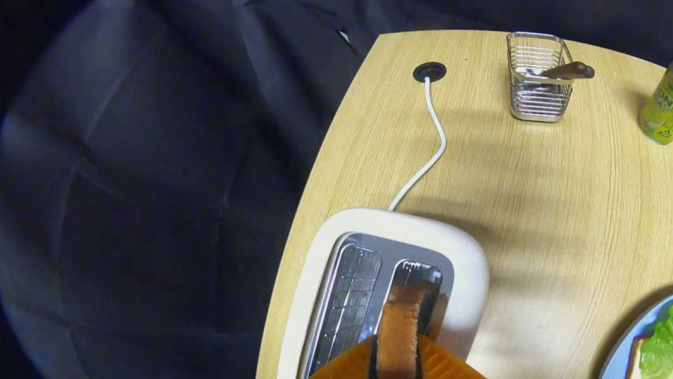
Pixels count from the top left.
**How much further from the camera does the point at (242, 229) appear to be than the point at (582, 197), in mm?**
461 millimetres

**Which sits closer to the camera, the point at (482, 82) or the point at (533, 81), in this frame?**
the point at (533, 81)

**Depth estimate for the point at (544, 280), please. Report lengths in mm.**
231 millimetres

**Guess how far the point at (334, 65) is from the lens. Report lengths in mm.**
813 millimetres

